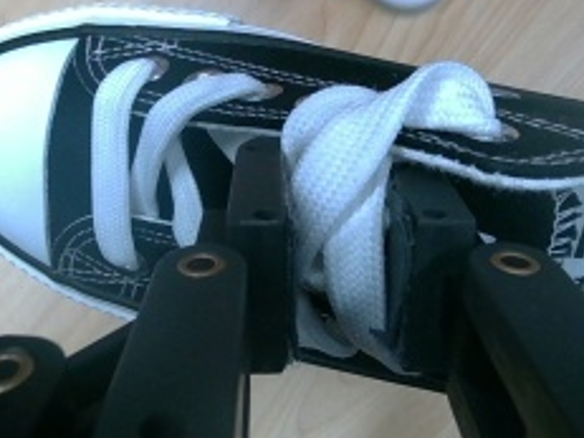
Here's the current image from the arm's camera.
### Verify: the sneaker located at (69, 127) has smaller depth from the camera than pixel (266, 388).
Yes.

